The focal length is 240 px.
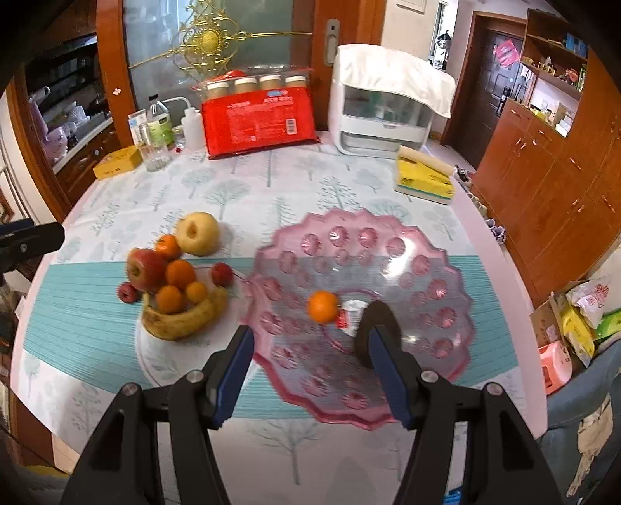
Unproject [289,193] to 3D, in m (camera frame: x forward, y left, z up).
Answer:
(0.457, 0.044, 0.148)

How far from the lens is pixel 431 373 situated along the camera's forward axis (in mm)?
72

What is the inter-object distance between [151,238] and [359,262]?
377 mm

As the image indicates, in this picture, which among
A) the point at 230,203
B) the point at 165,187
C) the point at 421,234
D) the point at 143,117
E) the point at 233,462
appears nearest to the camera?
the point at 233,462

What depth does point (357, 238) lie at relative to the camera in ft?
1.106

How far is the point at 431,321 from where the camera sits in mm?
277

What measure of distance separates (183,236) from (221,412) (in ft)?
1.040

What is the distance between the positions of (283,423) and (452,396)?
0.748ft

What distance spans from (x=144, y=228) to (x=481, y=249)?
27.14 inches

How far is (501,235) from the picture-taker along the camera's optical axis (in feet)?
4.669

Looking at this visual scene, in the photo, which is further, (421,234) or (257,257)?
(421,234)

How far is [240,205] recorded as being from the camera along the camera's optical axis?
429mm

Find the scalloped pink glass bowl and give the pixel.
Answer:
[446, 349]

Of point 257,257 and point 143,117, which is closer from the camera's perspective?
point 257,257

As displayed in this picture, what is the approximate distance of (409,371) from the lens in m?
0.076

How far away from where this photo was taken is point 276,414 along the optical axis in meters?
0.233

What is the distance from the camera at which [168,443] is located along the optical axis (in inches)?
7.49

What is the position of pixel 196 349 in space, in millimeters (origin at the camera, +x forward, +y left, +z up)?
(269, 149, -106)

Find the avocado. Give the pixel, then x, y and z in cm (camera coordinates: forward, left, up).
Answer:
[372, 314], at (26.2, -7.0, -5.4)
